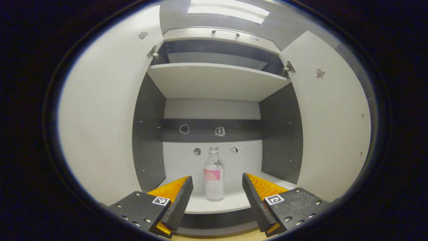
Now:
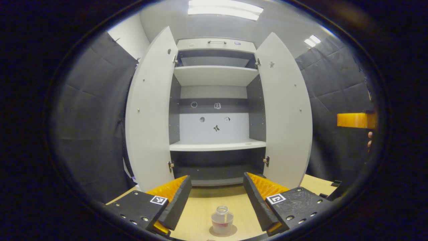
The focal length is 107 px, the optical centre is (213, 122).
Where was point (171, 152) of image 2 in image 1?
hidden
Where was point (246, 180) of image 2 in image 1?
on the gripper
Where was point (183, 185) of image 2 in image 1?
on the gripper
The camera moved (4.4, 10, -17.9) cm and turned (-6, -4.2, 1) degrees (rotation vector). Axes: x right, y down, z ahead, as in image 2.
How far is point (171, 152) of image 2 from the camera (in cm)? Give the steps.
In image 1: hidden, so can't triangulate
Estimated depth ≈ 48.8 cm
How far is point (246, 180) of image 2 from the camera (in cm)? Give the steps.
In image 1: it moves with the camera, so can't triangulate
Estimated depth ≈ 12.5 cm
